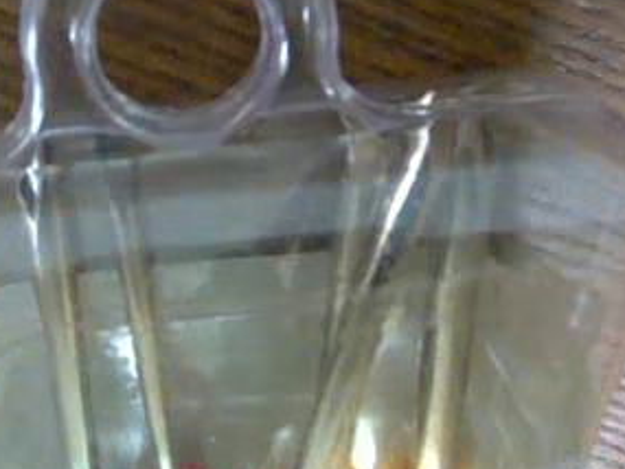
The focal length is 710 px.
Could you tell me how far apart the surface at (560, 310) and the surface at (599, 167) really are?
0.020 m
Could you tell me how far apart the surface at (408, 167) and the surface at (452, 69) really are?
0.011 m
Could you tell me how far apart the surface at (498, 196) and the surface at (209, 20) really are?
0.037 m
